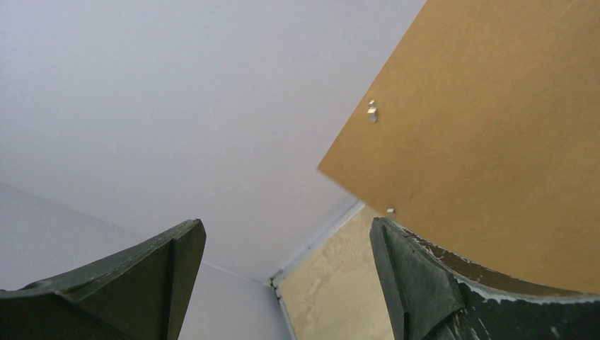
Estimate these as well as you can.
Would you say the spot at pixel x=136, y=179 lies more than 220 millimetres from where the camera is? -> yes
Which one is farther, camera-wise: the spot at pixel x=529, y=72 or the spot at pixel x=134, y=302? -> spot at pixel x=529, y=72
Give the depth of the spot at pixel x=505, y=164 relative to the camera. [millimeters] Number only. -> 298
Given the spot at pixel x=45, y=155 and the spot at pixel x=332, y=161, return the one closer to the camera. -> spot at pixel x=332, y=161
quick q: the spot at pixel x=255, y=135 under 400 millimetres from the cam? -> no
